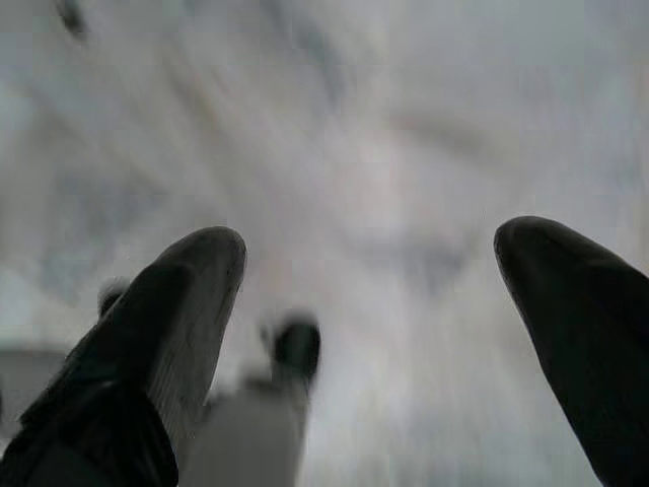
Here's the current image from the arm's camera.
- shallower of point (520, 267) and point (451, 315): point (520, 267)
- depth to point (163, 256): 0.08 m
- spatial distance point (416, 358) to point (451, 315): 0.09 m
- distance camera to point (416, 358): 0.64 m
- dist point (520, 267) to point (405, 265): 0.57 m
- distance camera to point (405, 265): 0.66 m
- point (317, 201) observed depth: 0.67 m
- depth at point (105, 273): 0.67 m
